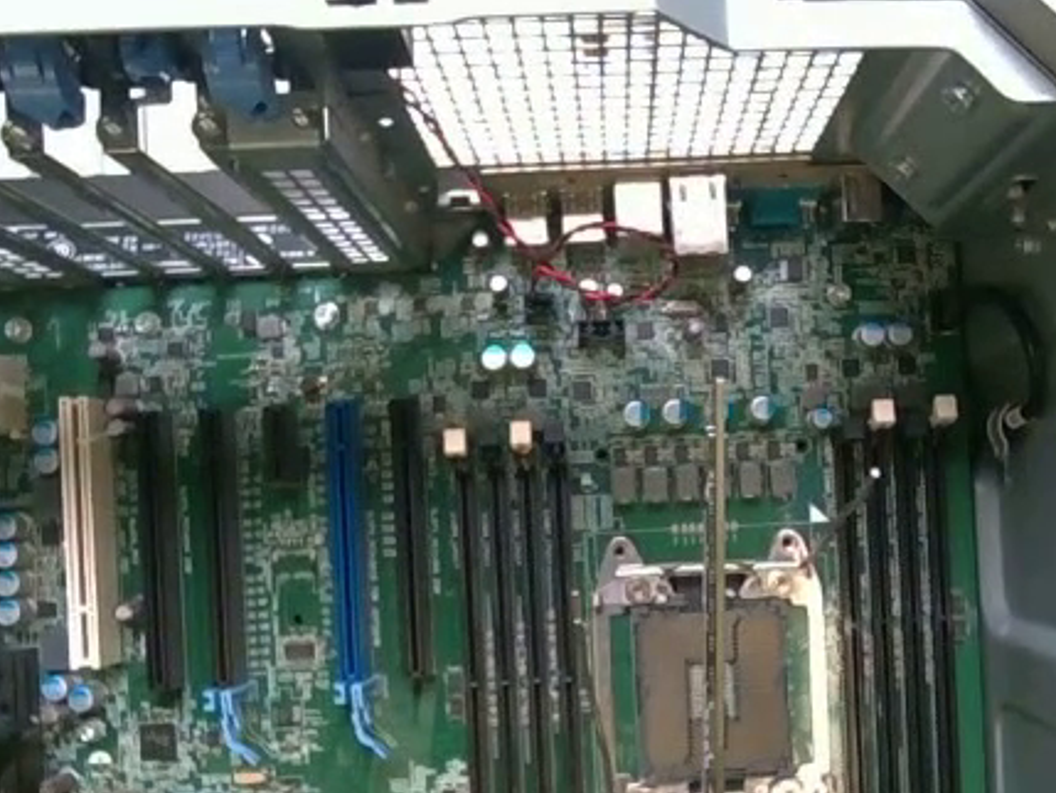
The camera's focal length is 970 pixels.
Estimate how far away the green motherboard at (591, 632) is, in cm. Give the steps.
Physical size: about 30.5 cm
Opposite edges: (44, 696), (973, 588)
Size in the image = sqrt((973 - 44)^2 + (696 - 588)^2) = 935 px
Distance from the camera = focal length * physical size / size in the image = 970 * 30.5 / 935 = 31.6 cm
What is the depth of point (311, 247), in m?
0.29
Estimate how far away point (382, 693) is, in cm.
31.8
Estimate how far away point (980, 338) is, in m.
0.31
